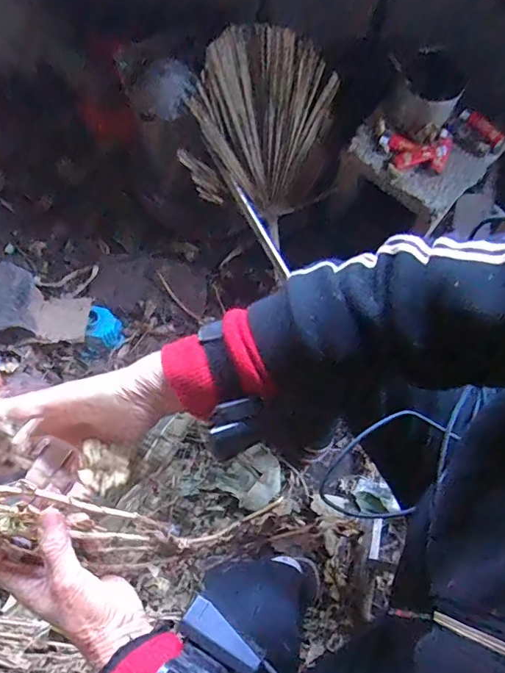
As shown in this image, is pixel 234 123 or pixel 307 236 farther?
pixel 307 236

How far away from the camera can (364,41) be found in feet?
3.175

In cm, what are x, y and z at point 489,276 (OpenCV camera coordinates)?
(13.8, -3.3, 28.6)

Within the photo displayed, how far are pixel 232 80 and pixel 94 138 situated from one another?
393 mm

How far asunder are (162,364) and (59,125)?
2.748 ft

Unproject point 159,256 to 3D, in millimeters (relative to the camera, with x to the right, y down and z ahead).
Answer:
(-175, -146, 927)

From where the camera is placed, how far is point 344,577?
31.43 inches

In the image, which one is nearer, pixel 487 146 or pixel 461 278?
pixel 461 278

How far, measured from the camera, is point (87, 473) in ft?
1.237

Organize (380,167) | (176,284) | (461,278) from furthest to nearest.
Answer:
(176,284) → (380,167) → (461,278)

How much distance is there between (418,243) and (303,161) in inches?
23.44

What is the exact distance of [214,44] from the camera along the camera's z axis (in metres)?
0.738

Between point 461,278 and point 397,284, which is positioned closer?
point 461,278

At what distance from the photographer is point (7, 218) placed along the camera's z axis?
99.7 centimetres

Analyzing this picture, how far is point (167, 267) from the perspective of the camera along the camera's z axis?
92.4 cm

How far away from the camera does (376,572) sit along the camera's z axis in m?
0.814

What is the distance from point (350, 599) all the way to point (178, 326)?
1.914 ft

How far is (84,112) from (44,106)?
0.255ft

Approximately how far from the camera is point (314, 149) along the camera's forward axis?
880 millimetres

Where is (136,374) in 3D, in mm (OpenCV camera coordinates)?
(-95, 33, 392)

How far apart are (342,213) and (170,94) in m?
0.376

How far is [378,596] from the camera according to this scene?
0.799 meters

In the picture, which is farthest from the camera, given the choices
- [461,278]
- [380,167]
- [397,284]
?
[380,167]
